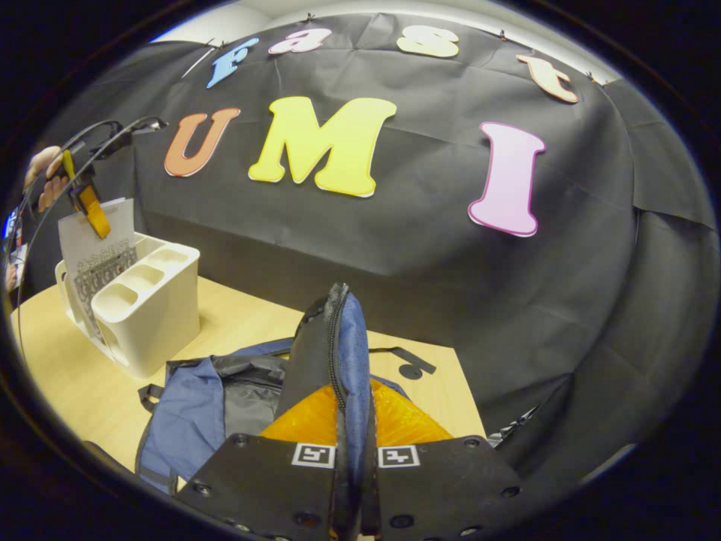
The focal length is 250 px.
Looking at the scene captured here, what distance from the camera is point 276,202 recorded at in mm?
560

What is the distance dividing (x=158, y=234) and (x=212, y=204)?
0.342m

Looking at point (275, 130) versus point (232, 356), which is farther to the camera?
point (275, 130)

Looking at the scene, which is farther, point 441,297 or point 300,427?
point 441,297

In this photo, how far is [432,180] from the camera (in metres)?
0.462

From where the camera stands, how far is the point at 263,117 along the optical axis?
1.666 ft

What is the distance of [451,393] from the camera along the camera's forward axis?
0.427 m

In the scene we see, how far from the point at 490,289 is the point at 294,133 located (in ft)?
2.164

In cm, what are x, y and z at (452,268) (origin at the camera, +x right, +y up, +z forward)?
(20.3, 0.5, 49.9)

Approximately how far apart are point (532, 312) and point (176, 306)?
783 mm

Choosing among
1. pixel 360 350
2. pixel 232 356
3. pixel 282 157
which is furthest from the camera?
pixel 282 157

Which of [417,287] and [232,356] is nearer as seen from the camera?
[232,356]

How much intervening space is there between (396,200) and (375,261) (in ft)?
0.531

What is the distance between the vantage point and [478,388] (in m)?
0.571

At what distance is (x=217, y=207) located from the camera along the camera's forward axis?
0.587m

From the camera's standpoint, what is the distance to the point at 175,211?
0.613 m

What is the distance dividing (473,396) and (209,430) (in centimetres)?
69.8

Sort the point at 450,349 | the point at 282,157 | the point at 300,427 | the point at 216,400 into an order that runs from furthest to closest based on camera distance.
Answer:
1. the point at 450,349
2. the point at 282,157
3. the point at 216,400
4. the point at 300,427

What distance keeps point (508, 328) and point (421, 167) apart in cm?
49.9

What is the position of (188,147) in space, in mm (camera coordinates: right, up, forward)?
(-593, 489, 556)

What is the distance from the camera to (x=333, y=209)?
53.4 centimetres

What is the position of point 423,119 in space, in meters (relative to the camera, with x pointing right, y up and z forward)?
(0.147, 0.401, 0.439)

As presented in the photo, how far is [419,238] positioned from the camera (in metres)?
0.496
